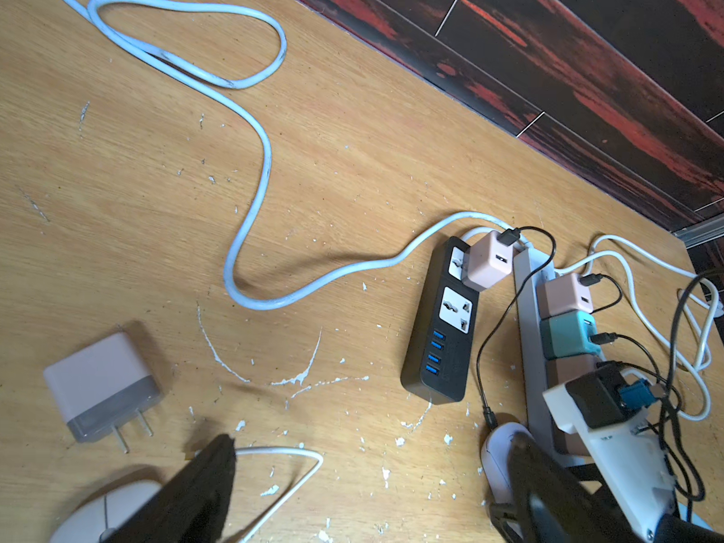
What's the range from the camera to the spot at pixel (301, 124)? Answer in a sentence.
The spot at pixel (301, 124) appears at a camera distance of 13.4 in.
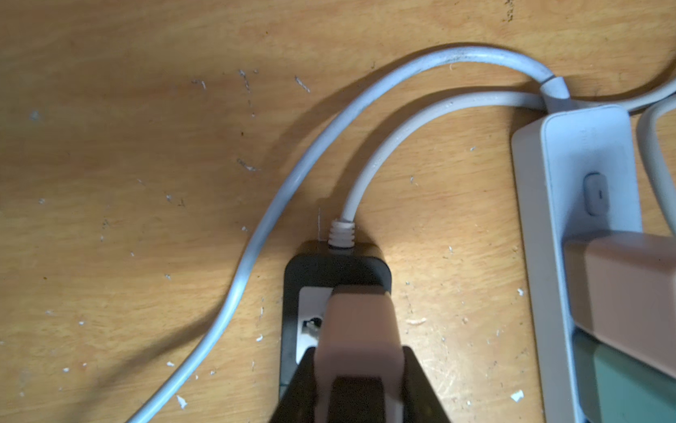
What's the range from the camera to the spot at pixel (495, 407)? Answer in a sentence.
The spot at pixel (495, 407) appears at a camera distance of 6.1 in.
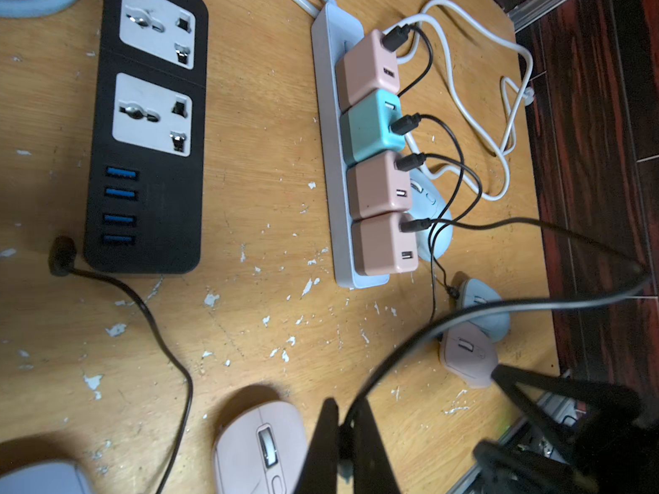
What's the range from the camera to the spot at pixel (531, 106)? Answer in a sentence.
The spot at pixel (531, 106) appears at a camera distance of 24.1 in.
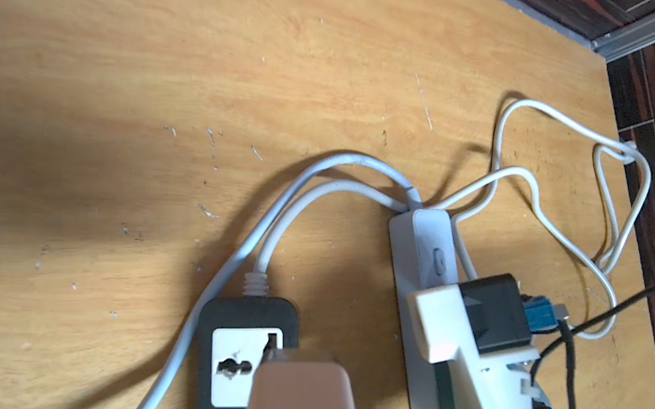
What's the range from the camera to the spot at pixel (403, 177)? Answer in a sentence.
The spot at pixel (403, 177) appears at a camera distance of 12.3 in.
